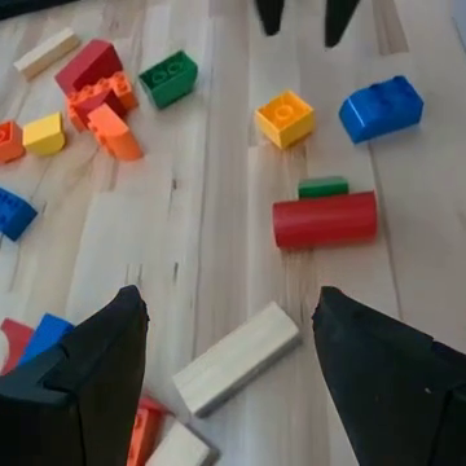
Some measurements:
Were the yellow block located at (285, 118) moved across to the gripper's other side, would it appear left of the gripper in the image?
yes

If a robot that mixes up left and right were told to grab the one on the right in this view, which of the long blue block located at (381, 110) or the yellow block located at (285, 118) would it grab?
the yellow block

